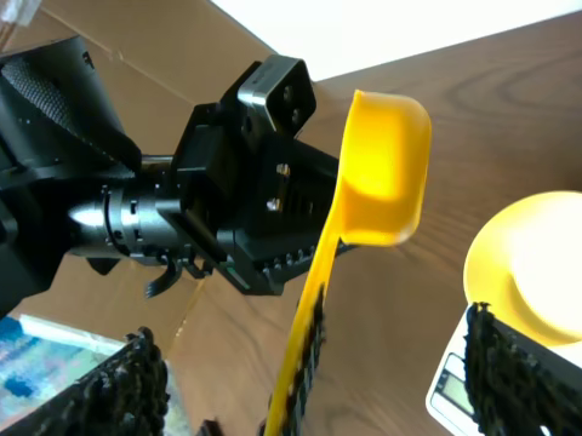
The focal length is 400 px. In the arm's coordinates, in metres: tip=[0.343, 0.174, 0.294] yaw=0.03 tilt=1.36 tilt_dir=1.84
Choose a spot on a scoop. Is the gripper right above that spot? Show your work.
Scoop: pixel (374, 216)
Where the gripper would land: below the picture
Gap right in the picture: about 0.014 m
Gap up in the picture: about 0.057 m
Picture right, in the arm's axes = (cos(yaw), sin(yaw)) = (cos(0.03), sin(0.03)) = (1.000, 0.030)
Picture up, in the arm's axes = (-sin(yaw), cos(yaw)) = (-0.030, 1.000)
Move = gap right * picture right + gap up * picture up = 0.014 * (1.000, 0.030) + 0.057 * (-0.030, 1.000) = (0.012, 0.057) m
Goal = tip + move = (0.343, 0.174) + (0.012, 0.057) = (0.355, 0.231) m
Length of the move = sqrt(0.012^2 + 0.057^2) = 0.058 m
Lined up (within 0.02 m)? 0.058 >= 0.02, so no
